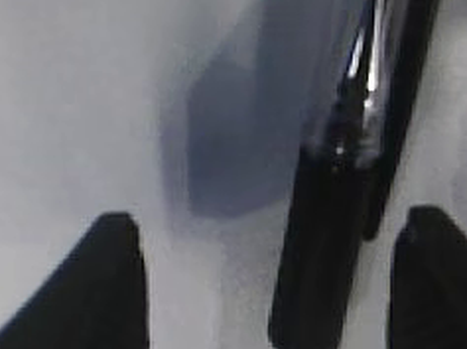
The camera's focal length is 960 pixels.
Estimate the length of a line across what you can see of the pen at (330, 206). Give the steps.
Physical size ≈ 1.2 cm
Edge pixels: (293, 198), (380, 217)
Apparent size = √((380 − 293)² + (217 − 198)²) = 89 px
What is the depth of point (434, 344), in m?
0.09
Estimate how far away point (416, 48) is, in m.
0.12
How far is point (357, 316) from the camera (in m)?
0.14
